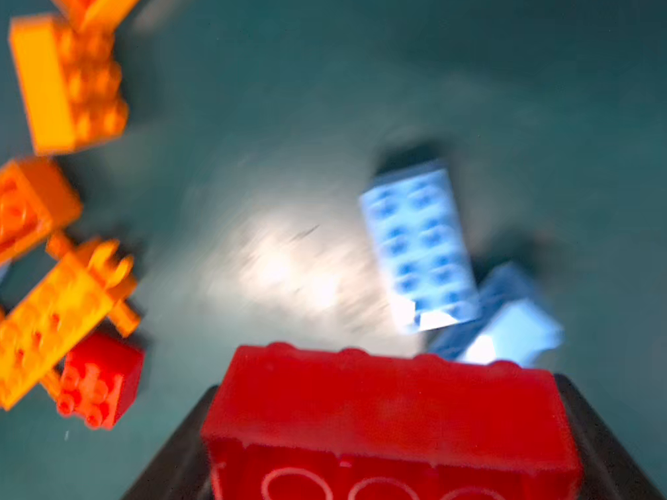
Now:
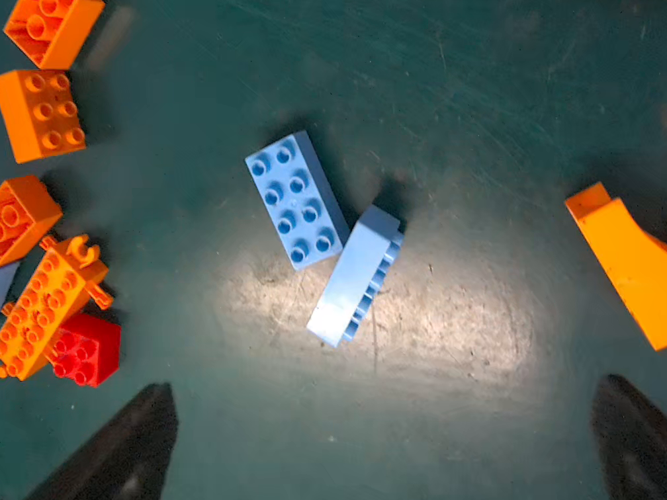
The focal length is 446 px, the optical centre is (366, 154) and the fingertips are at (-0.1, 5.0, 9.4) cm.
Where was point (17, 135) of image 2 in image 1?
[40, 110]
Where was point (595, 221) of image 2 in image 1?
out of view
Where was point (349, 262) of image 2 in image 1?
[495, 344]
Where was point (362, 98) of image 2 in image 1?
[515, 137]
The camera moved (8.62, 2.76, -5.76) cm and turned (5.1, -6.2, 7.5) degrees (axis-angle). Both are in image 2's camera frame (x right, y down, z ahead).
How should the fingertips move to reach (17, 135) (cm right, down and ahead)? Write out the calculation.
Same point in image 1: (40, 110)
Lens distortion: small
Corrected for the turn = (40, 110) rotated by (-5.1, 6.2, -7.5) degrees = (109, 188)
Shift in x = 109 - 17 = 92 px
Pixels from centre = 109 - 366 = -257 px
Depth = (focal length * move right - pixels from centre * move ahead) / shift = (446 * 8.62 - (-257) * (-5.76)) / 92 = (3844.52 - 1480.32) / 92 = 2364.2 / 92 = 25.7 cm
Right of the camera = (x - centre x) * depth / focal length = (17 - 366) * 25.7 / 446 = -20.1 cm
Down from the camera = (y - centre y) * depth / focal length = (135 - 154) * 25.7 / 446 = -1.1 cm
Offset = (right, down, depth) - fingertips = (-20.1, -1.1, 25.7) - (-0.1, 5.0, 9.4) = (-20.0, -6.1, 16.3) cm
Between the fingers? no
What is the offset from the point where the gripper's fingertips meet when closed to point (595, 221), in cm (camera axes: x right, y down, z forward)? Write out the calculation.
Same point in image 1: out of view, so can't triangulate
Estimated depth ≈ 19.4 cm
Right of the camera ≈ 10.0 cm
Down from the camera ≈ 2.7 cm
Offset = (right, down, depth) - fingertips = (10.0, 2.7, 19.4) - (-0.1, 5.0, 9.4) = (10.1, -2.3, 10.0) cm
Between the fingers? no
